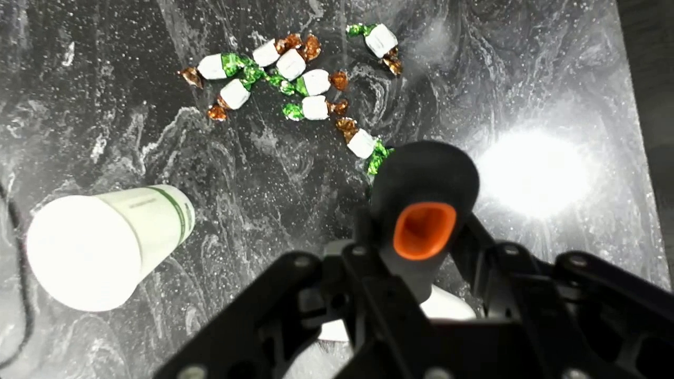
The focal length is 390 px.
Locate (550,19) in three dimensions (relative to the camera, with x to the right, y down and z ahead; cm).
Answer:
(16.8, -13.7, 30.9)

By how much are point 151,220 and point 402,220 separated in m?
0.235

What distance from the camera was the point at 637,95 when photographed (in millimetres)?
1088

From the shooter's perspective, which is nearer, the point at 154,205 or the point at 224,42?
the point at 154,205

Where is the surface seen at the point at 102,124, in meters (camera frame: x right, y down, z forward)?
(-0.229, -0.064, 0.373)

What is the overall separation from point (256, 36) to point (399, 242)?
262mm

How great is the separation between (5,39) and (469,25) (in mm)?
428

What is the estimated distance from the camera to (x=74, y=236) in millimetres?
272

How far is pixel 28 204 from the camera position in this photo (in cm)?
40.0

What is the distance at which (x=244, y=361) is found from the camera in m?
0.083

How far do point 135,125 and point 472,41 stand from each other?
31.5 centimetres

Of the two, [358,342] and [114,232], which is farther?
[114,232]

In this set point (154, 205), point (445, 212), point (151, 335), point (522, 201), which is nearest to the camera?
point (445, 212)

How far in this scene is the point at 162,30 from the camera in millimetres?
348

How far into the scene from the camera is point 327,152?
13.91 inches

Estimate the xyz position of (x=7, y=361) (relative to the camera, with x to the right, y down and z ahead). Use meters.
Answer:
(-0.381, 0.197, 0.443)

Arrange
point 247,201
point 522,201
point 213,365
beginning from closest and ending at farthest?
point 213,365, point 522,201, point 247,201

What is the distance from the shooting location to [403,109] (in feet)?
1.108

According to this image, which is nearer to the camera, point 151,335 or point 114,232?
point 114,232

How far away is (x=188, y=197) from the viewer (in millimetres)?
378

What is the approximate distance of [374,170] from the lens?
352 millimetres

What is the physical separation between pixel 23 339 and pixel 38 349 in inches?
0.79

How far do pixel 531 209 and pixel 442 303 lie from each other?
0.117m
